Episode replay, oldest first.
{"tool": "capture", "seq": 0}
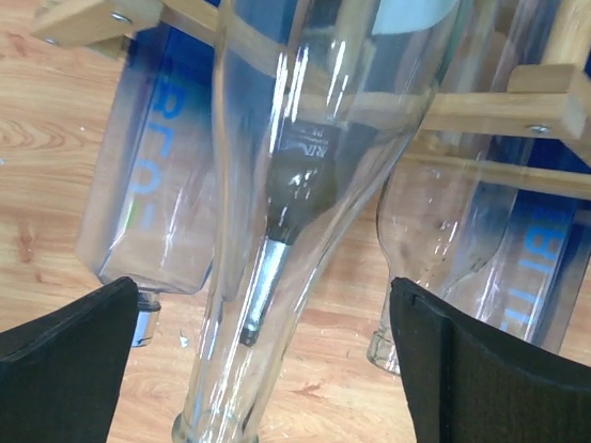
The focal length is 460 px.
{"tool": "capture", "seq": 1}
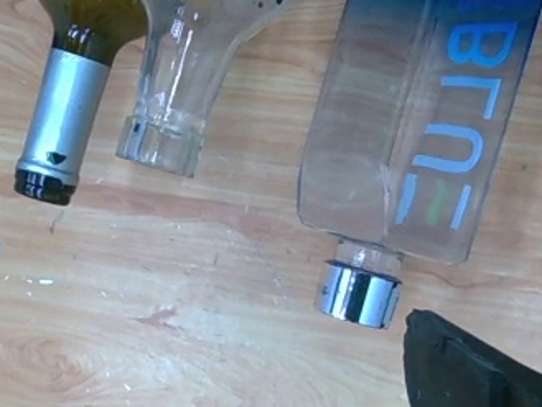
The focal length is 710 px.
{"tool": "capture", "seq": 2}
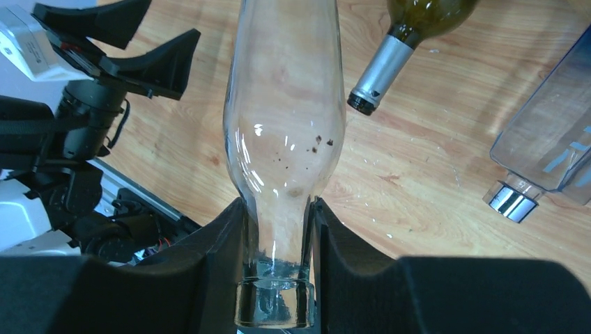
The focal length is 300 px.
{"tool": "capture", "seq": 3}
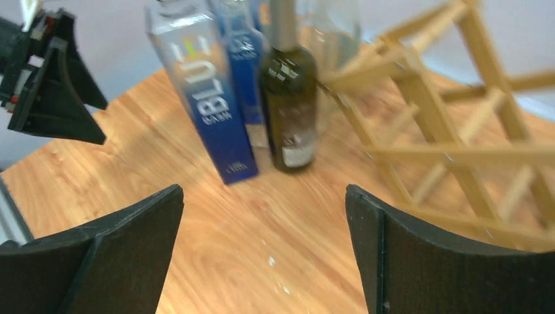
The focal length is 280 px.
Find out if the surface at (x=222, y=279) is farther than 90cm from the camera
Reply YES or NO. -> NO
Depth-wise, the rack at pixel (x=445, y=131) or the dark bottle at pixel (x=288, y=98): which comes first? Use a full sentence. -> Out of the rack at pixel (x=445, y=131) and the dark bottle at pixel (x=288, y=98), closest to the camera is the rack.
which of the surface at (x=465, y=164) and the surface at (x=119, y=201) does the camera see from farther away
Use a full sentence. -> Between the surface at (x=119, y=201) and the surface at (x=465, y=164), the one that lies farther from the camera is the surface at (x=119, y=201).
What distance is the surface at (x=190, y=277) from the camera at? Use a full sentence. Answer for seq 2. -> From where the picture was taken, the surface at (x=190, y=277) is about 6.3cm away.
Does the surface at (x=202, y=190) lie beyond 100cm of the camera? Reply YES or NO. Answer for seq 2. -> NO
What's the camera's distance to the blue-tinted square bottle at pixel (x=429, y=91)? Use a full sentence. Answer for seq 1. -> Along the camera's viewing axis, the blue-tinted square bottle at pixel (x=429, y=91) is 30.9cm out.
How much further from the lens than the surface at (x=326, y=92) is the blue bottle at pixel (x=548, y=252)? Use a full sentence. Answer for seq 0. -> The depth gap between the surface at (x=326, y=92) and the farther blue bottle at pixel (x=548, y=252) is 19.0cm.
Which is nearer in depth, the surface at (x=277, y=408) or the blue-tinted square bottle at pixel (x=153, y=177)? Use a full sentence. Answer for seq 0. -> The surface at (x=277, y=408) and the blue-tinted square bottle at pixel (x=153, y=177) differ in depth, and the closer of them is the blue-tinted square bottle at pixel (x=153, y=177).
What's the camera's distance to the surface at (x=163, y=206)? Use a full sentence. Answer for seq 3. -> Seen from the camera, the surface at (x=163, y=206) lies at a depth of 12.3cm.
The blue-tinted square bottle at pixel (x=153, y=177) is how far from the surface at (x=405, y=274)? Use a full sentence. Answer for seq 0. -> Measured point to point, the surface at (x=405, y=274) and the blue-tinted square bottle at pixel (x=153, y=177) are 13.5cm apart.
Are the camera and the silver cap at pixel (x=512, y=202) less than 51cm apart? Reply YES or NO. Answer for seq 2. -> YES
